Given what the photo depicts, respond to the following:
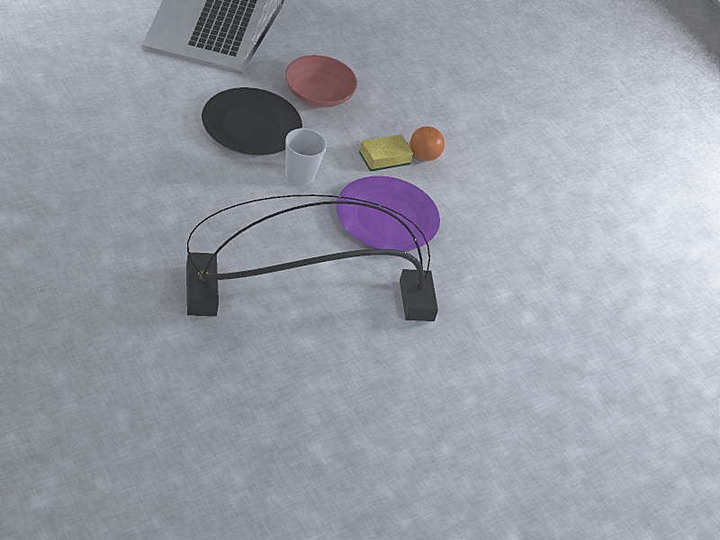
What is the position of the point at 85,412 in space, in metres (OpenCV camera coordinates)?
(-0.488, 0.253, 2.664)

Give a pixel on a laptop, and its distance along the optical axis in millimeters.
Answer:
(211, 31), 3441 millimeters

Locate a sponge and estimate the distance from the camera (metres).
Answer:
(385, 152), 3.226 metres

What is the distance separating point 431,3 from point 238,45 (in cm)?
54.2

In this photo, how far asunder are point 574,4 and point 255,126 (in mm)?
1002

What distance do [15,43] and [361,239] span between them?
91.6 cm

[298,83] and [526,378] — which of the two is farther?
[298,83]

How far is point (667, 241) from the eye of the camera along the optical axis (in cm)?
324.0

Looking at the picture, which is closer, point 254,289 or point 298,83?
point 254,289

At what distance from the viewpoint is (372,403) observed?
2792 mm

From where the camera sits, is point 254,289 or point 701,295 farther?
point 701,295

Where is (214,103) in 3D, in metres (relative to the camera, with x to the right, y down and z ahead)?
(-0.317, -0.364, 3.273)

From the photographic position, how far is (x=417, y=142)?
3238 mm

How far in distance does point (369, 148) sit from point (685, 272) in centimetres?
72.1

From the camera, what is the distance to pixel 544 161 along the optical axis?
3.351 meters

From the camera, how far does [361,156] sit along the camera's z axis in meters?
3.254

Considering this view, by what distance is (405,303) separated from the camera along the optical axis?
2.955 m

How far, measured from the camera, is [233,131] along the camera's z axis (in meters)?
3.233

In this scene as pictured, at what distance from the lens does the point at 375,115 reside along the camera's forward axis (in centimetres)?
335.8
